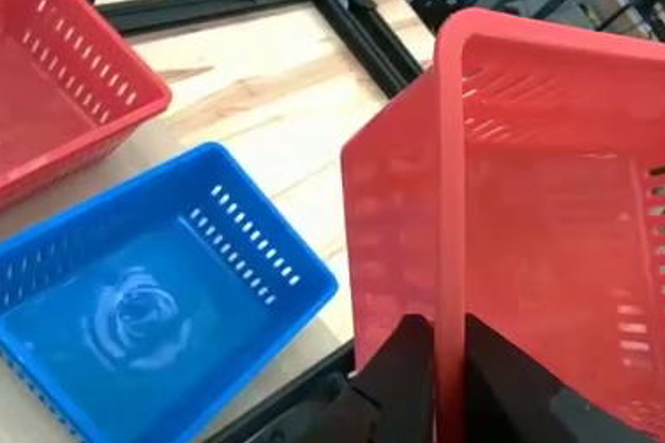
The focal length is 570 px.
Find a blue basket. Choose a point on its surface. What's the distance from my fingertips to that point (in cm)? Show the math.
Where the fingertips would meet: pixel (436, 342), depth ≈ 11.0 cm
Blue basket: pixel (136, 304), depth ≈ 32.3 cm
Ahead = object depth - fingertip depth = 32.3 - 11.0 = 21.3 cm
Right of the fingertips ≈ -15.0 cm
Down from the fingertips ≈ 1.6 cm
Straight-line distance = sqrt(ahead^2 + right^2 + down^2) = sqrt(21.3^2 + (-15.0)^2 + 1.6^2) = 26.1 cm
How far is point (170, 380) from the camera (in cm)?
31.5
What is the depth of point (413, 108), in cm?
10.7
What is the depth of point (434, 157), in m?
0.096
